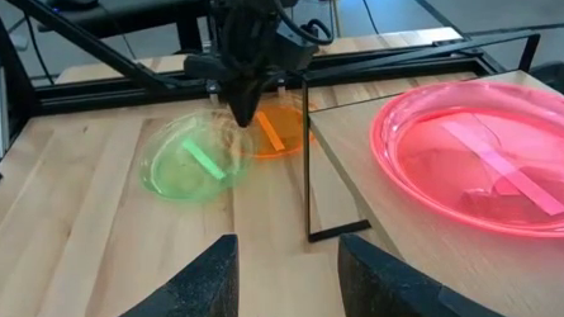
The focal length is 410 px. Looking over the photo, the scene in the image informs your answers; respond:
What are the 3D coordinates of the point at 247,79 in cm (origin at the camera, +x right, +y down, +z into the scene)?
(-3.9, -8.8, 46.6)

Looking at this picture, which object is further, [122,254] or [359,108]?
[122,254]

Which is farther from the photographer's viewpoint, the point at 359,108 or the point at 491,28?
the point at 491,28

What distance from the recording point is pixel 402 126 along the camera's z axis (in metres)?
0.30

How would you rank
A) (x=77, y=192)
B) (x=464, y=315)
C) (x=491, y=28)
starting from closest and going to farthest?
(x=464, y=315) → (x=77, y=192) → (x=491, y=28)

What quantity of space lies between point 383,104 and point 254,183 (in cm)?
20.7

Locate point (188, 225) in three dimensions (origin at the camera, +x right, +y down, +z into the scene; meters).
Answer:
(-0.105, 0.074, 0.449)

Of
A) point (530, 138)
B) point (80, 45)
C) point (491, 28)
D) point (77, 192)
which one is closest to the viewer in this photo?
point (530, 138)

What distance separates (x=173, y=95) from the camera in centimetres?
65.6

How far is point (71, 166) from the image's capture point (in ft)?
1.77

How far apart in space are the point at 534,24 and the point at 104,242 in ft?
10.79

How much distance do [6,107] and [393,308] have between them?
69.1cm

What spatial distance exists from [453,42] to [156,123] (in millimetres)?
514

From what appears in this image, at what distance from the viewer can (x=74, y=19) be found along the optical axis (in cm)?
82.2

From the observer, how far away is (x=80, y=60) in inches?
31.79

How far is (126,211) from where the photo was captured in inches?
18.46

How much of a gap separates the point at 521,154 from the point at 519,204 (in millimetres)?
49

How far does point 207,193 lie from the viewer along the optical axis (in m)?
0.48

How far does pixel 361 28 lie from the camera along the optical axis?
2.98 m

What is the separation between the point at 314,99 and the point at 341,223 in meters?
0.26

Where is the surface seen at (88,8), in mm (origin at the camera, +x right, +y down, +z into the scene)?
(-410, -317, 855)

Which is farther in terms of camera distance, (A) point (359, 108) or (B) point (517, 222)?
(A) point (359, 108)

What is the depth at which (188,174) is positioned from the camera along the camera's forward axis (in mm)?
516
